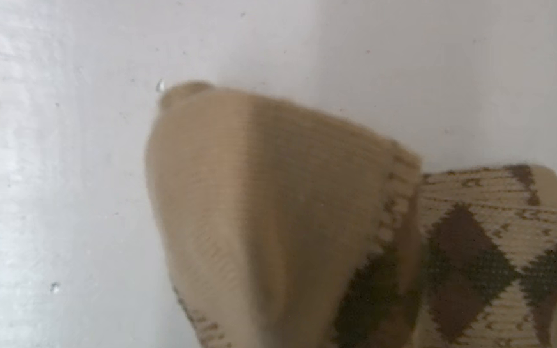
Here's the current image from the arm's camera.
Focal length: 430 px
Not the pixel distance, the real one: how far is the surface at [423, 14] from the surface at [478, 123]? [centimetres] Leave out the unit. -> 3.4
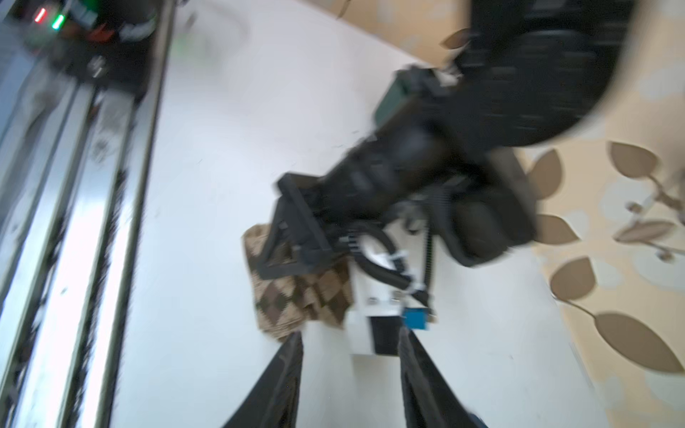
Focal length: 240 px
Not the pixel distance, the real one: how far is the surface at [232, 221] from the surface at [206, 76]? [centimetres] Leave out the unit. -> 20.0
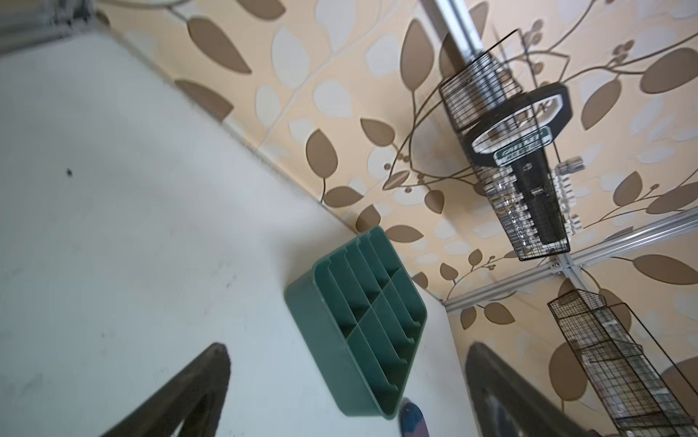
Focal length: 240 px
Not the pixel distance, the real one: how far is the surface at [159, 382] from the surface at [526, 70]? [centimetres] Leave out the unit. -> 67.6
